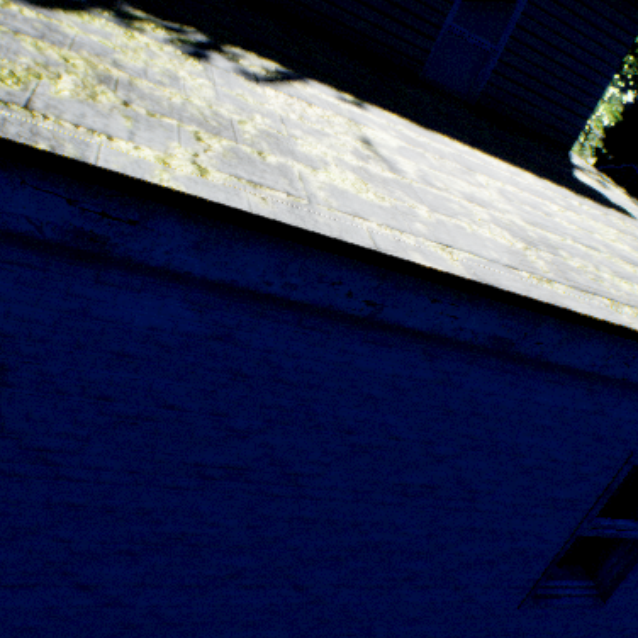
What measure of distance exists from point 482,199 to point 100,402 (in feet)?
9.00

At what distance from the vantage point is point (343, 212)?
2.41 m

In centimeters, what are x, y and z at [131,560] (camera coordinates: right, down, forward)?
(-99, 125, 302)

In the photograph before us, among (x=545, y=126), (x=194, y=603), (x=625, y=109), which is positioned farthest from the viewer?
(x=625, y=109)

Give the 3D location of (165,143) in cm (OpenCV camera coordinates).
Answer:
(-62, -72, 210)

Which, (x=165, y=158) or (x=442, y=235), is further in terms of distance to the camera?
(x=442, y=235)

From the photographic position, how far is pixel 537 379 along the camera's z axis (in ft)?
10.8

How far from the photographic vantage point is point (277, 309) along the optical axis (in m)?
2.47

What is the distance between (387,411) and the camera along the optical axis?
304 cm

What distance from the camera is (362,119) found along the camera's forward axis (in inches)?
154

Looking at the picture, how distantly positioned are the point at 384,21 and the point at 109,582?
667 cm

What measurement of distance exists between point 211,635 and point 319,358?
2037 mm

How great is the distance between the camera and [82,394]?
238 cm

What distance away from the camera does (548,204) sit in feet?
15.1

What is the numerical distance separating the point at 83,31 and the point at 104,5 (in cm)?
69

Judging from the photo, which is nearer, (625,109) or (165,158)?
(165,158)

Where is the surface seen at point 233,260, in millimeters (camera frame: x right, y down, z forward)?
(-353, -250, 2200)

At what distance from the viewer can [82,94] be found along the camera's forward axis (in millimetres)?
2080

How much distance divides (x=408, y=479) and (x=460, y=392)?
0.64m

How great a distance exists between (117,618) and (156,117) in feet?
8.95

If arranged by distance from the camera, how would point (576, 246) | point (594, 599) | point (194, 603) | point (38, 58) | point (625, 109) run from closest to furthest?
point (38, 58), point (194, 603), point (576, 246), point (594, 599), point (625, 109)

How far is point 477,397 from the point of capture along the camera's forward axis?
321 centimetres

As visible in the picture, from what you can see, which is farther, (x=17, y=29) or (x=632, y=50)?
(x=632, y=50)
